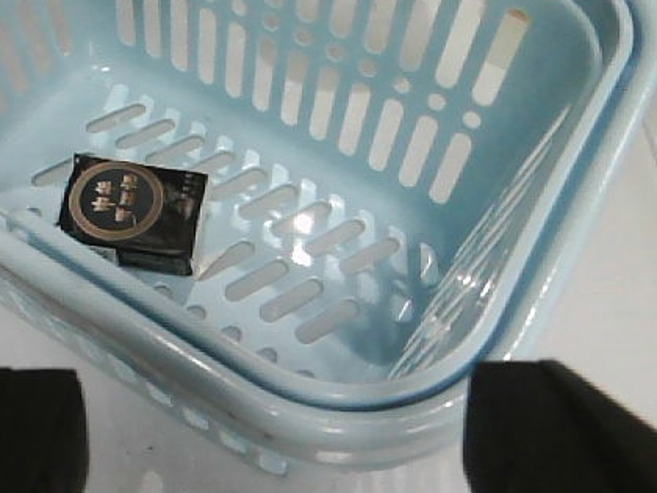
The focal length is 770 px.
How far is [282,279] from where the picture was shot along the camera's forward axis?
1.354 ft

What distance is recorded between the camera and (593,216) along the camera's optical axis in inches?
9.30

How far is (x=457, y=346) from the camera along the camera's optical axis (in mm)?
207

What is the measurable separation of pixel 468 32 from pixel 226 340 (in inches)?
7.92

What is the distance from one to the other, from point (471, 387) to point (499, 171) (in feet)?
0.896

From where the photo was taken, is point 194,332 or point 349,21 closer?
point 194,332

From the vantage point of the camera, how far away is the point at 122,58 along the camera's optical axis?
46.5 cm

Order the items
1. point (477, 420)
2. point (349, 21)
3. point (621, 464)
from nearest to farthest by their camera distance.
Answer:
point (621, 464) < point (477, 420) < point (349, 21)

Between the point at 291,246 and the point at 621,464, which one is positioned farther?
the point at 291,246

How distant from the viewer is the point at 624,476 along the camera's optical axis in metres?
0.082

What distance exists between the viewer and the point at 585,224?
233 mm

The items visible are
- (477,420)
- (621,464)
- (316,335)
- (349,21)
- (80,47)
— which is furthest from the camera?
(80,47)

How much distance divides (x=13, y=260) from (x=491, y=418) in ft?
0.479

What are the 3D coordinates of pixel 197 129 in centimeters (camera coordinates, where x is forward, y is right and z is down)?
(45.8, -7.9, -7.1)

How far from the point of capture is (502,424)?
3.91 inches

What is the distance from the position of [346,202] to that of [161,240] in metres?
0.113

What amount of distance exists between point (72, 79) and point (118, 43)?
1.40 inches

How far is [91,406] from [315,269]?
13.5 centimetres

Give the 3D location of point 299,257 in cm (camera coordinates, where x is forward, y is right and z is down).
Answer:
(42.1, -1.6, 0.6)

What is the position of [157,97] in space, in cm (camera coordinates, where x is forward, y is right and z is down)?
(46.5, -10.5, -9.2)

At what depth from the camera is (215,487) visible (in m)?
0.362

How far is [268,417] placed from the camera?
0.626 feet

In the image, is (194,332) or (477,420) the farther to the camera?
(194,332)
